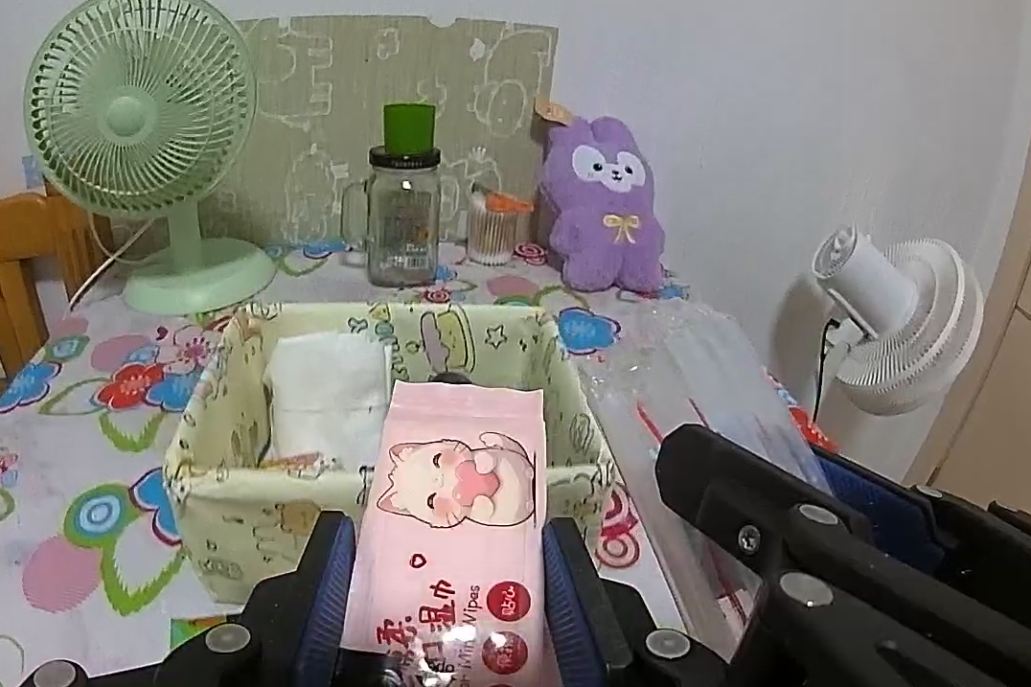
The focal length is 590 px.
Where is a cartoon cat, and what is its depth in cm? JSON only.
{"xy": [444, 483], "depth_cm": 12.7}
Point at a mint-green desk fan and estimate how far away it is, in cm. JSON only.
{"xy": [140, 89], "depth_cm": 38.9}
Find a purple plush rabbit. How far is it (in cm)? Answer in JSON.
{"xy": [598, 180], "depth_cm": 61.2}
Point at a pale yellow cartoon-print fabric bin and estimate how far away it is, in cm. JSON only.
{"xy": [246, 521], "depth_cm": 23.6}
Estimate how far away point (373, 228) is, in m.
0.58
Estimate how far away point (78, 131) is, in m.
0.40
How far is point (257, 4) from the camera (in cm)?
55.1
